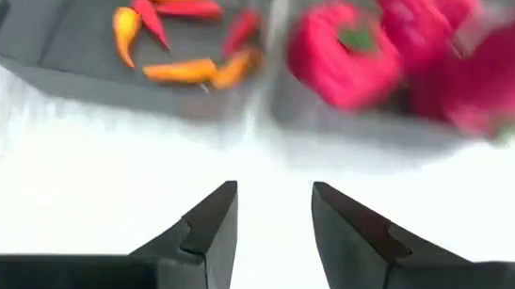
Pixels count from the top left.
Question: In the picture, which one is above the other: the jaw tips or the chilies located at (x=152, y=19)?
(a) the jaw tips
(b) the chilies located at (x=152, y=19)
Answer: b

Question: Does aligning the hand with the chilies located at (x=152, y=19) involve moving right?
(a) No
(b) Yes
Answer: a

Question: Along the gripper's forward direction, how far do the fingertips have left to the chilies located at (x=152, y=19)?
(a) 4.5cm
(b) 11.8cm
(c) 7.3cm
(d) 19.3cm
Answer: d

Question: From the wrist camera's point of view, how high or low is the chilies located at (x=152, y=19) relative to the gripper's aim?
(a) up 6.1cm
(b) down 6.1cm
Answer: a

